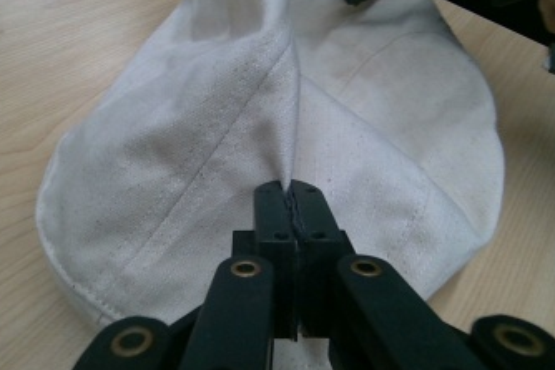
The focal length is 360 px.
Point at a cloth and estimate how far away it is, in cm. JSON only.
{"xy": [283, 87], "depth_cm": 12.1}
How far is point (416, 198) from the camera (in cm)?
13.7
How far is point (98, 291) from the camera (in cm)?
10.9
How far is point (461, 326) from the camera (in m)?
0.15
